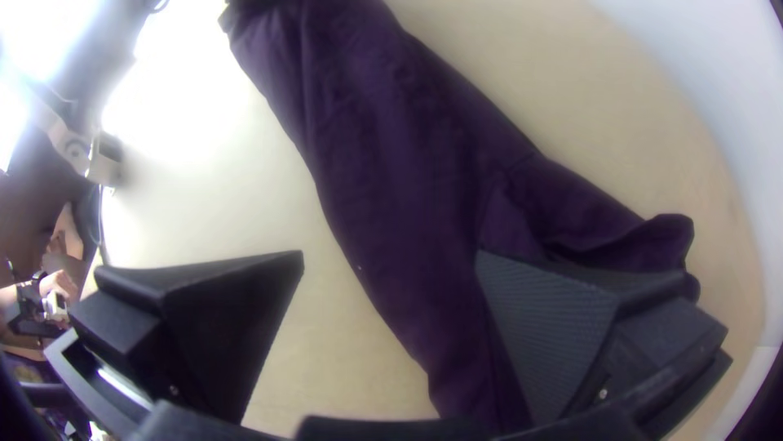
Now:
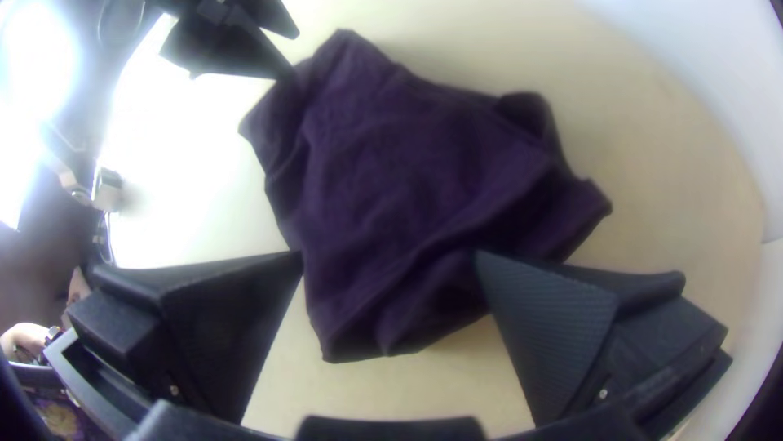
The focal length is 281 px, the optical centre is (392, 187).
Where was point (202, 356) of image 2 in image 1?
on the gripper
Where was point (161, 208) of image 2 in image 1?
[163, 210]
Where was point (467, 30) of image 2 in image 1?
[591, 100]
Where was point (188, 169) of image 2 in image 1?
[203, 174]
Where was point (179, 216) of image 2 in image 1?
[186, 233]
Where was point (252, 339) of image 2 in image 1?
on the gripper
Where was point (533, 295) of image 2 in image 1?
on the gripper
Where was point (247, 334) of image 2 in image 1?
on the gripper
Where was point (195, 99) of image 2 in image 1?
[225, 78]
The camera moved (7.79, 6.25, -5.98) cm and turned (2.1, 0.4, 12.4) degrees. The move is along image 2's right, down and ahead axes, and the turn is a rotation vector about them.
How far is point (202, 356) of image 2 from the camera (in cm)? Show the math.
In image 1: it moves with the camera, so can't triangulate
Depth by eye ≈ 4.6 cm
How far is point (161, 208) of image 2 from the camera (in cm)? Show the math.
In image 1: (163, 210)
Lens distortion: too large to triangulate
Depth by eye ≈ 30.1 cm
